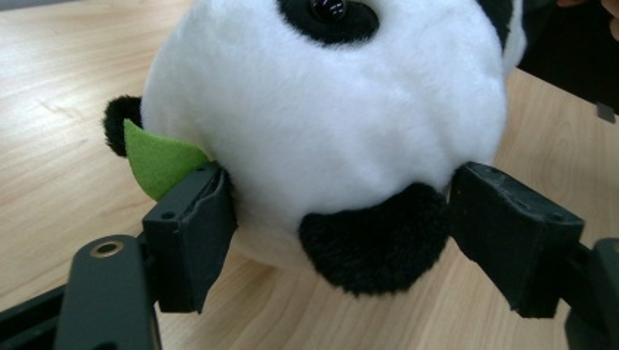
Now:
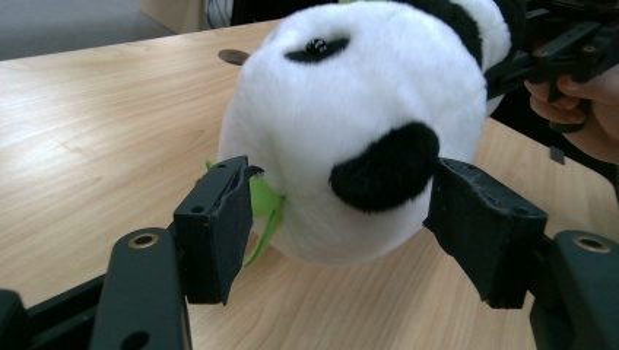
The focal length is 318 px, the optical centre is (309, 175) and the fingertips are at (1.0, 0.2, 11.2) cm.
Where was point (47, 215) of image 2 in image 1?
[24, 181]
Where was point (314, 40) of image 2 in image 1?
out of view
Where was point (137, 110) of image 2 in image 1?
[129, 66]
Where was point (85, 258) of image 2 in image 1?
[66, 231]
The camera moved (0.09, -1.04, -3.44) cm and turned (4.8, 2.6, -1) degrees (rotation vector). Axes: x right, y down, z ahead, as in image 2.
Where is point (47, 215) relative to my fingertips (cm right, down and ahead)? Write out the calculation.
Match in image 1: (24, 181)
Lens distortion: small
Without the rotation = (24, 181) rotated by (-4.8, -2.6, 1) degrees = (-5, 203)
Parallax in x = -5 − 47 = -52 px
Pixels from centre = -5 − 309 = -314 px
Depth = (focal length × move right − pixels from centre × move ahead) ÷ parallax = (318 × 0.09 − (-314) × (-3.44)) ÷ (-52) = (28.62 − 1080.16) ÷ (-52) = -1051.54 ÷ (-52) = 20.2 cm
Right of the camera ≈ -16.9 cm
Down from the camera ≈ 2.6 cm
Offset = (right, down, depth) − fingertips = (-16.9, 2.6, 20.2) − (1.0, 0.2, 11.2) = (-17.9, 2.4, 9.0) cm
Would closing now pinch that exact spot? no
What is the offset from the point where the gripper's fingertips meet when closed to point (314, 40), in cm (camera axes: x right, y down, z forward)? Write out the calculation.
Match in image 1: out of view, so can't triangulate
Depth by eye ≈ 13.7 cm
Right of the camera = (x − centre x) × depth ÷ focal length = (314 − 309) × 13.7 ÷ 318 = 0.2 cm
Down from the camera = (y − centre y) × depth ÷ focal length = (40 − 175) × 13.7 ÷ 318 = -5.8 cm
Offset = (right, down, depth) − fingertips = (0.2, -5.8, 13.7) − (1.0, 0.2, 11.2) = (-0.8, -6.0, 2.5) cm
Would closing now pinch that exact spot? no
